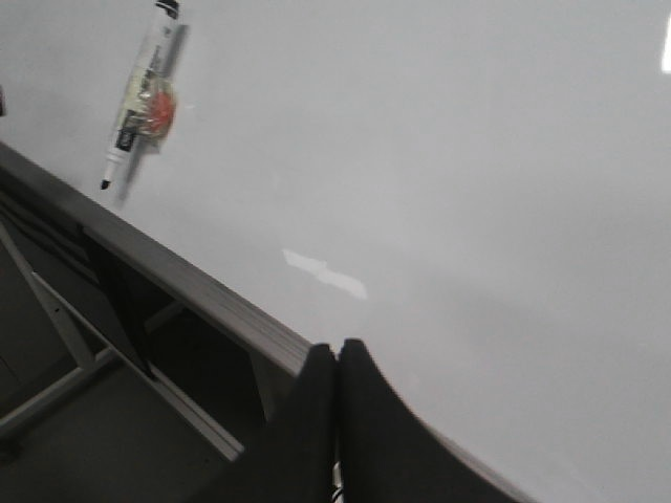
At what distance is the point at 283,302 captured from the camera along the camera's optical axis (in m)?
0.29

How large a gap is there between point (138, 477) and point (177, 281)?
3.274 ft

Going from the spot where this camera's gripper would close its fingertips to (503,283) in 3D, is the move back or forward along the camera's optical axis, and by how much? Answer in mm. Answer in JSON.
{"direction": "forward", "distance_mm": 110}

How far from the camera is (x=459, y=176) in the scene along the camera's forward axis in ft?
0.81

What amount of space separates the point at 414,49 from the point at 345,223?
98 millimetres

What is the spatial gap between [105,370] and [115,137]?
44.98 inches

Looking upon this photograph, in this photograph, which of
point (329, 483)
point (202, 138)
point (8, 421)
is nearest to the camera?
point (329, 483)

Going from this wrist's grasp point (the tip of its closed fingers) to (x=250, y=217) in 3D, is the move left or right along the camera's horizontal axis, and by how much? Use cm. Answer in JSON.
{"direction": "left", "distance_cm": 5.5}

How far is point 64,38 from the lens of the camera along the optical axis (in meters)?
0.46

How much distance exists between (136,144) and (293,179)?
0.495ft

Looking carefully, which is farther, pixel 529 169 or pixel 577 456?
pixel 529 169

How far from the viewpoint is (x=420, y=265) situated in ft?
0.82

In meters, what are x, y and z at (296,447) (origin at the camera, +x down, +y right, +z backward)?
(0.029, -0.006, -0.073)

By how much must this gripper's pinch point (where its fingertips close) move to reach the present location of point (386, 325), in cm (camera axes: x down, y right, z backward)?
(1.0, 2.3, -13.7)

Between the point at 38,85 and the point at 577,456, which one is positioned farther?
the point at 38,85

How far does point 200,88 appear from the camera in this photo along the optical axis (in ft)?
1.16

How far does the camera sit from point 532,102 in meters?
0.23

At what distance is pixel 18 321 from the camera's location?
1135 millimetres

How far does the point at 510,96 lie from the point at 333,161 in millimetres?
98

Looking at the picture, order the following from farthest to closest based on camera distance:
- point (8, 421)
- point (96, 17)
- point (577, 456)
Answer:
point (8, 421) → point (96, 17) → point (577, 456)

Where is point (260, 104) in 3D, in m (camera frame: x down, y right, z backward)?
(-0.085, -0.050, -0.322)

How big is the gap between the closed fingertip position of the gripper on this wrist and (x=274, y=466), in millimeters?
50

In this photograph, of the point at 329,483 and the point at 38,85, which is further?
the point at 38,85

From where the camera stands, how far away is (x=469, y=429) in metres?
0.23

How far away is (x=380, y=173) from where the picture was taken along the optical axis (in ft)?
0.89

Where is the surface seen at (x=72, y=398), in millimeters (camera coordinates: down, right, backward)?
(396, -668, -1298)

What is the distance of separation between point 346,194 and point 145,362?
595mm
